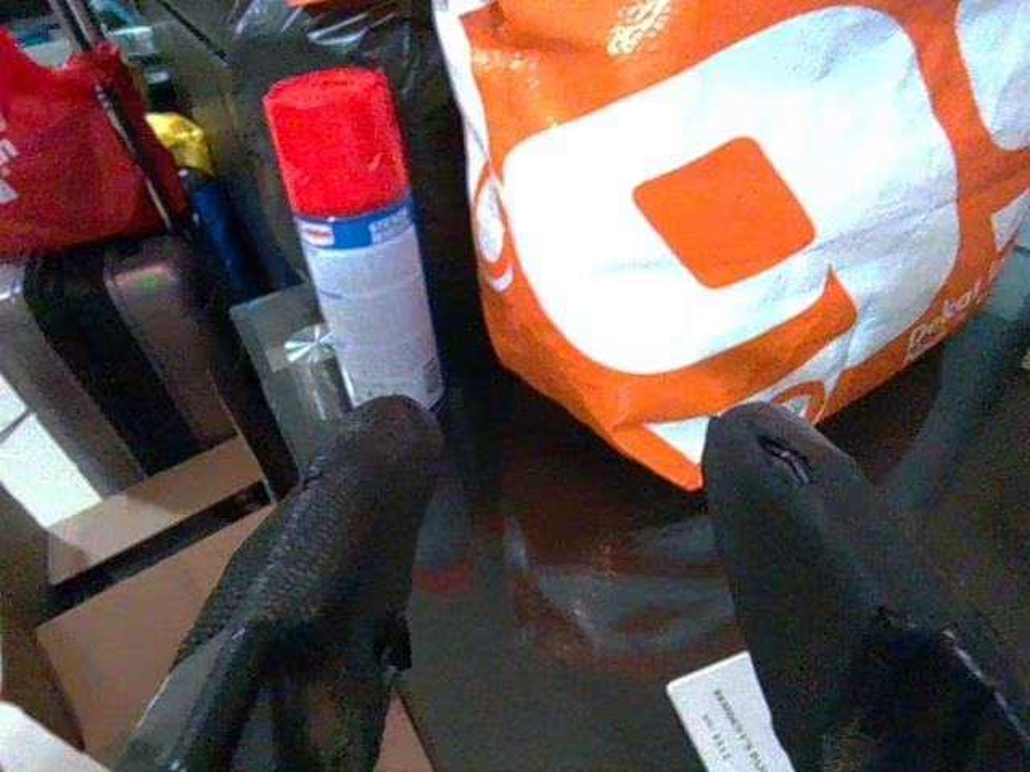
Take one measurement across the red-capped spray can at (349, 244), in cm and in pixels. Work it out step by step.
True size ≈ 5.7 cm
Opposite edges: (304, 255), (414, 229)
Size in the image = √((414 - 304)² + (255 - 229)²) = 113 px
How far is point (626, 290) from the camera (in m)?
0.269
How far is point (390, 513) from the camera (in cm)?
7.7
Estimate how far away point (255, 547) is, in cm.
6.6
